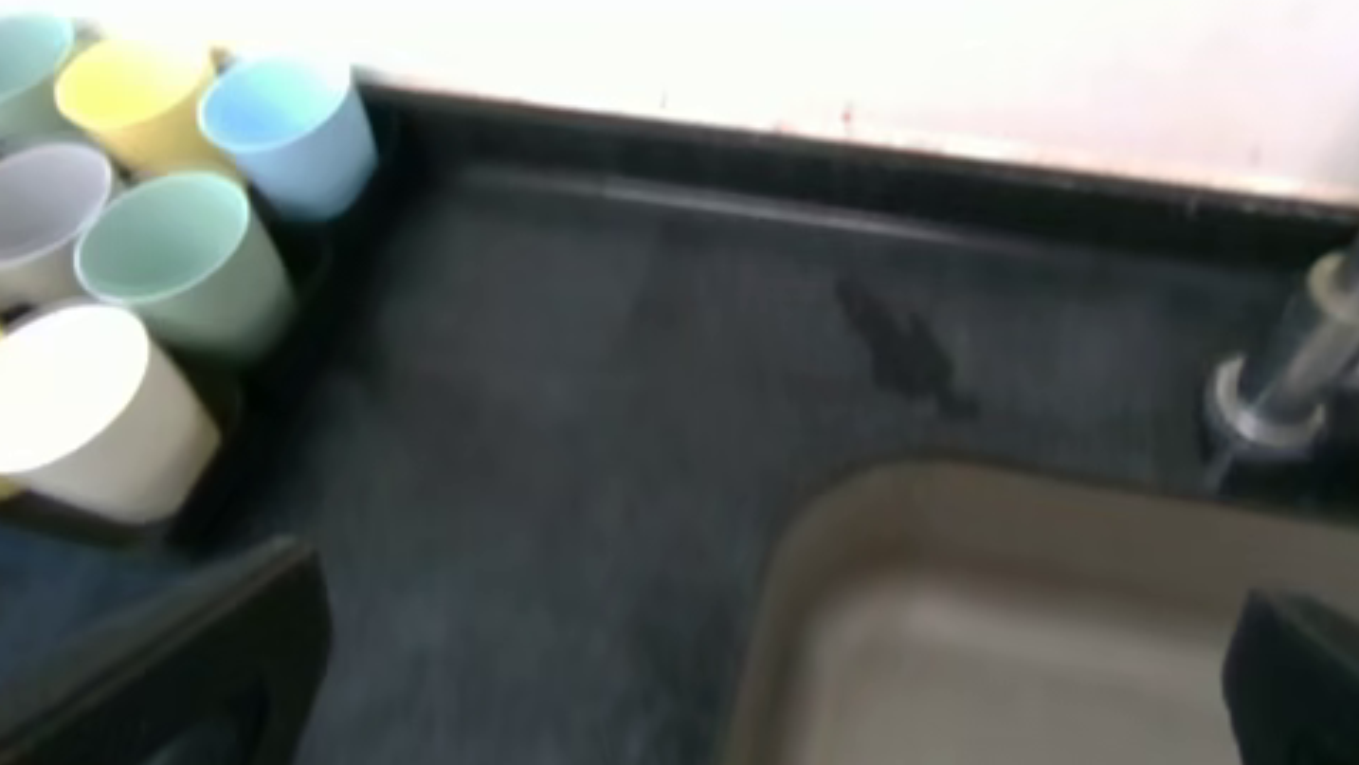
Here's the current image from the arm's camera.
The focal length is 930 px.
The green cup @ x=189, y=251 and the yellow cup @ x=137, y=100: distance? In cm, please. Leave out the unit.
10.5
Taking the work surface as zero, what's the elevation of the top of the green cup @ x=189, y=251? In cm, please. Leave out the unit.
8.6
